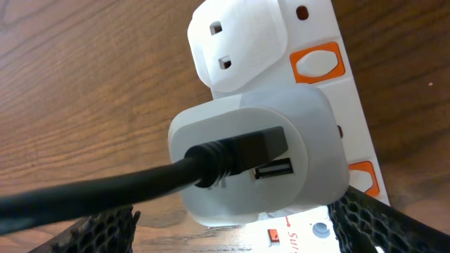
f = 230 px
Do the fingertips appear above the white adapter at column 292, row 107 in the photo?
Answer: no
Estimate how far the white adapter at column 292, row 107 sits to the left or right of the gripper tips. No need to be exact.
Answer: right 1 in
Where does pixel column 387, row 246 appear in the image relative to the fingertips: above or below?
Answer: below
